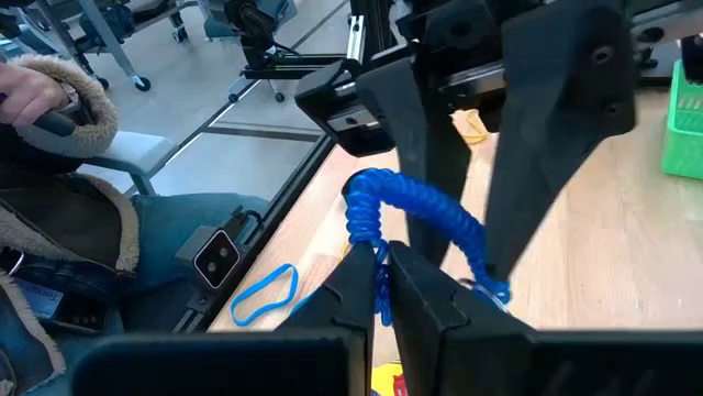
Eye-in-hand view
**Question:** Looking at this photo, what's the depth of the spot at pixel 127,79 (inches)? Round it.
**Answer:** I'd say 131 in.

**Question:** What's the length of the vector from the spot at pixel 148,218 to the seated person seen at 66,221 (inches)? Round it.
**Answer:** Close to 6 in.

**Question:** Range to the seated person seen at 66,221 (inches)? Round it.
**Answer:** That's 23 in.

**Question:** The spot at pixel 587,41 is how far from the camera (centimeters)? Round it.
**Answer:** That's 10 cm.

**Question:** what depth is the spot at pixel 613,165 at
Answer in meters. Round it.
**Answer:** Somewhere near 0.38 m.

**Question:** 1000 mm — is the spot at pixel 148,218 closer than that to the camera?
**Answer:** yes

